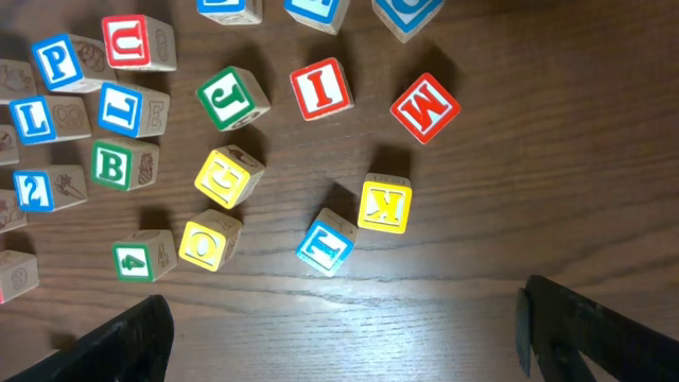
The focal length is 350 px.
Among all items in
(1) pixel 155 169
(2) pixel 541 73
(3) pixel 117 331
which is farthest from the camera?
(1) pixel 155 169

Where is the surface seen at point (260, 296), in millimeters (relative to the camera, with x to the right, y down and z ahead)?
(-61, 86, 276)

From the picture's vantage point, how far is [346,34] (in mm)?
223

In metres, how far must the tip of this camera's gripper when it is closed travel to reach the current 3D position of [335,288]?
0.17

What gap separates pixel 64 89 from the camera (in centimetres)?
23.4

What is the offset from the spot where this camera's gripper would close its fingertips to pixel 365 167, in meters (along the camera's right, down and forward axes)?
(0.021, -0.050, 0.146)

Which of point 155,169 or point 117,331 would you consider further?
point 155,169

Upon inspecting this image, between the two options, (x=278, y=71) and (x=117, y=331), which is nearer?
(x=117, y=331)

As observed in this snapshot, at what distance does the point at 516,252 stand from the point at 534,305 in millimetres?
168

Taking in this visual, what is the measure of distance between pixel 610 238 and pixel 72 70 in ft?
1.22

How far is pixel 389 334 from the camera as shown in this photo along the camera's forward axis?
0.27 metres

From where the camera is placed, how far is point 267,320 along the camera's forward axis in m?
0.28

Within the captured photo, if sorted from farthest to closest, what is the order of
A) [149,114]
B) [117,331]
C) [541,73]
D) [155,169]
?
[155,169] > [149,114] > [541,73] > [117,331]

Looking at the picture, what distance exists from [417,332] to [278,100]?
7.92 inches

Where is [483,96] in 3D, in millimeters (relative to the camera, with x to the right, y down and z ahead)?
(94, -60, 219)

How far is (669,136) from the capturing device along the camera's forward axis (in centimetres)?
20.9

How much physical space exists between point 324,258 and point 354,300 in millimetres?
59

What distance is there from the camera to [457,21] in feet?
0.70

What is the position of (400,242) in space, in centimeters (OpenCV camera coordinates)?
(4.7, 3.8, 24.9)

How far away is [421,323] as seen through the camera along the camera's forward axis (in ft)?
0.85

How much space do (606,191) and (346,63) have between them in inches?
7.43

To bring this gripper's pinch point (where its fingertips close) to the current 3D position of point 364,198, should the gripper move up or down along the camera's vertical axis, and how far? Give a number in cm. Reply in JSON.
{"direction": "up", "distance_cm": 2.9}

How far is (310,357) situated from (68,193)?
0.748 ft

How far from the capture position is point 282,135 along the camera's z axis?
0.24 meters

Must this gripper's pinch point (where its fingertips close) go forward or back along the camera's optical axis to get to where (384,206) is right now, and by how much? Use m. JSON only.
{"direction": "forward", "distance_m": 0.119}

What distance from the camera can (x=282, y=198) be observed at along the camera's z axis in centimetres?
25.4

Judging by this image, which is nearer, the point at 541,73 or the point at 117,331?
the point at 117,331
